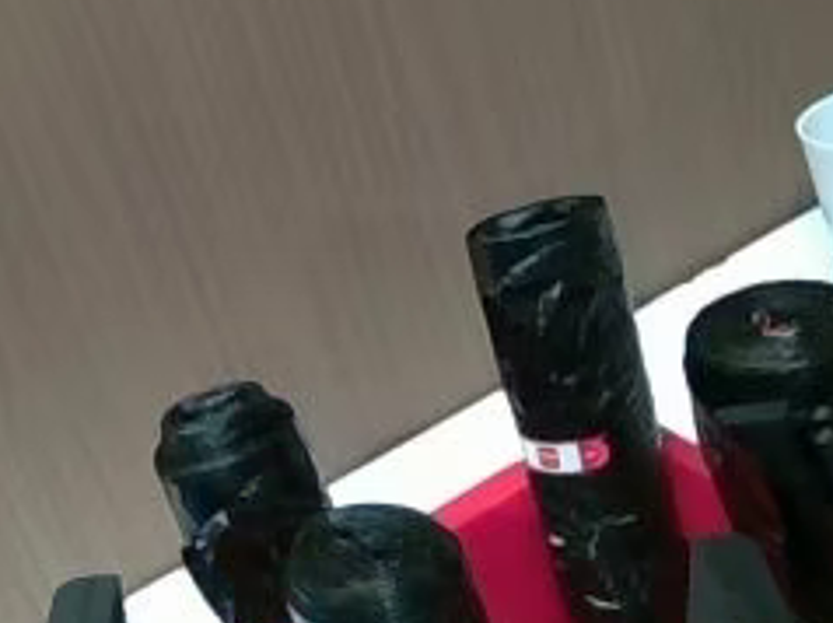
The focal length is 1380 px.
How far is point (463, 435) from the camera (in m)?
0.65
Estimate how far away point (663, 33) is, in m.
0.68
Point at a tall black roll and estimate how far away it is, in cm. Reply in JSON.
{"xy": [544, 257], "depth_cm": 42.4}
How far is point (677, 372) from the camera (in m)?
0.64
